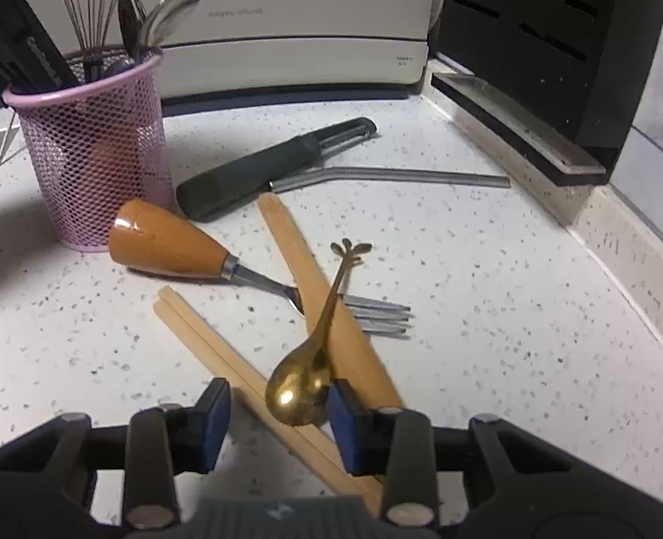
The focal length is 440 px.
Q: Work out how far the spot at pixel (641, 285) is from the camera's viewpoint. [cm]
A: 22.7 cm.
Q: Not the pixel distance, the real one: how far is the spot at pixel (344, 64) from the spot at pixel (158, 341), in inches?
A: 12.2 in.
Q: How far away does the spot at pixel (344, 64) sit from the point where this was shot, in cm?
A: 38.1 cm.
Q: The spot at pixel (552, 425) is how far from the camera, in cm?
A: 17.2 cm.
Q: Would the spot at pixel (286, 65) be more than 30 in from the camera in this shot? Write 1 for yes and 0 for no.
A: 0
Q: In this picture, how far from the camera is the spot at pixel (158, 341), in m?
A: 0.186 m.
